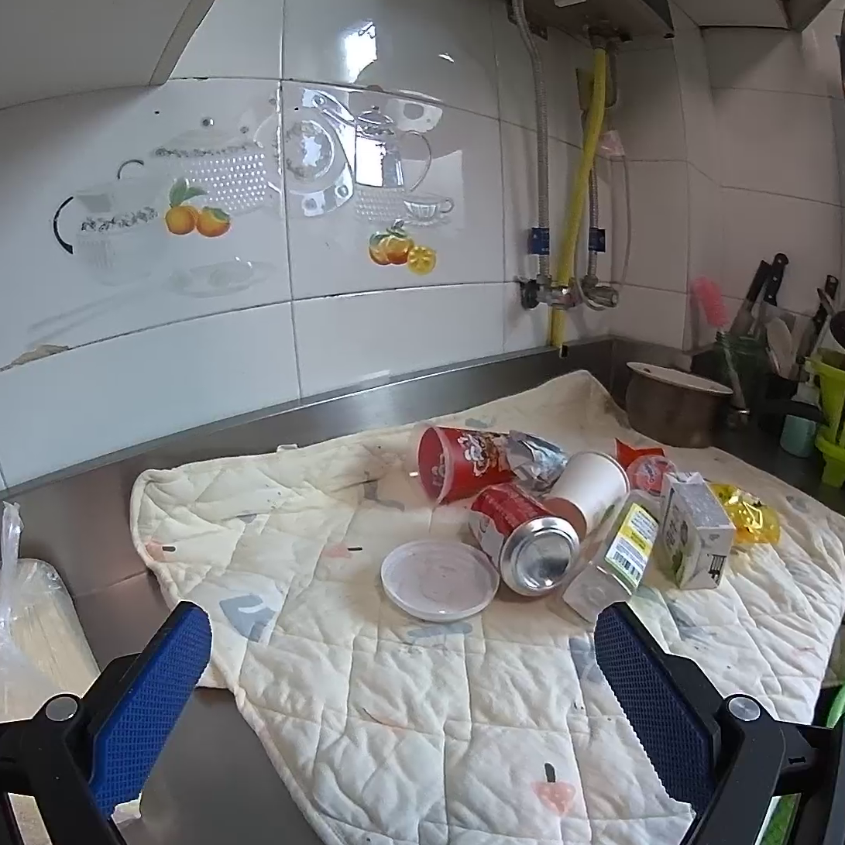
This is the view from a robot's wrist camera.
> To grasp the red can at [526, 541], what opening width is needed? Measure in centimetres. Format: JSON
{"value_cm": 5.8}
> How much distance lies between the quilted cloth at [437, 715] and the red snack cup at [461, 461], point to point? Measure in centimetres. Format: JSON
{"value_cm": 26.5}
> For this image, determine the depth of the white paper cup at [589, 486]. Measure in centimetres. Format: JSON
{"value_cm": 42.7}
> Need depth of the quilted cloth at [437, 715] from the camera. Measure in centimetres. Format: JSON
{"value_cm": 27.3}
